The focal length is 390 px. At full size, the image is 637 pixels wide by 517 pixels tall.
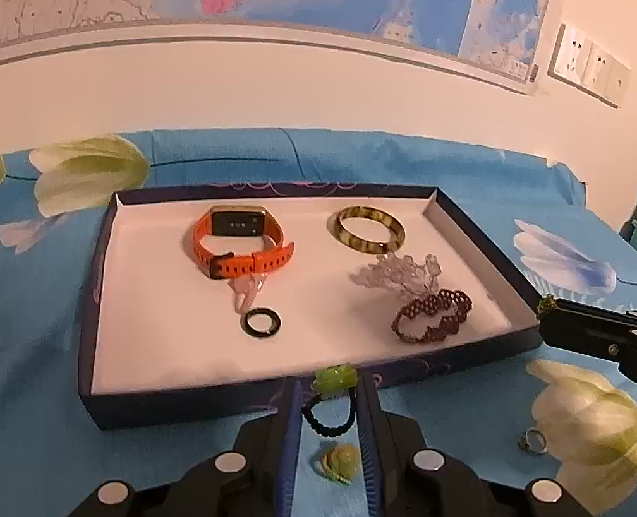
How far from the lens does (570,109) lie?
1.676 ft

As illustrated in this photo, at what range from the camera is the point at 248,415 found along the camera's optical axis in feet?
0.596

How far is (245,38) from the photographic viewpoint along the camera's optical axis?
0.323 metres

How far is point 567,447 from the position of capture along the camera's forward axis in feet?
0.608

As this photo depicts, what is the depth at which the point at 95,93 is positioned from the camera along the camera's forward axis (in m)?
0.300

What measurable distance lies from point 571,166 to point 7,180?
0.833m

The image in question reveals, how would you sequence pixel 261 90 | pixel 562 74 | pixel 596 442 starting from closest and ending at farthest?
pixel 596 442
pixel 261 90
pixel 562 74

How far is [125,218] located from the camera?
282mm

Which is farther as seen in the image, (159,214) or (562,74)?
(562,74)

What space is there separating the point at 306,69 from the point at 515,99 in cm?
30.8

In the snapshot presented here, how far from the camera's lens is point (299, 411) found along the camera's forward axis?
4.06 inches

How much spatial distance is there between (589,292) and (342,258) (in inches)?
10.37

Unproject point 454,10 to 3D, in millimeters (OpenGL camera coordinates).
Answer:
(153, 290, -362)

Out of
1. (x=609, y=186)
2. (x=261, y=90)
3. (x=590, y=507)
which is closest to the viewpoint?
(x=590, y=507)

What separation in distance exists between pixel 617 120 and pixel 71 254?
0.878m

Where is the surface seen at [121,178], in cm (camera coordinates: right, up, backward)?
(-19.0, 8.0, -33.7)

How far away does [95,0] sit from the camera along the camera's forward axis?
0.246 meters

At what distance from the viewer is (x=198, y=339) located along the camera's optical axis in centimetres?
21.2

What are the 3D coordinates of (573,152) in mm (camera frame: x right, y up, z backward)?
(456, 201, -575)

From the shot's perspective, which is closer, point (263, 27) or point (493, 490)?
point (493, 490)

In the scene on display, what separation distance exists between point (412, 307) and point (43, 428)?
23.7 centimetres

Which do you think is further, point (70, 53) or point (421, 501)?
point (70, 53)

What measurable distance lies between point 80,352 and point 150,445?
0.055m
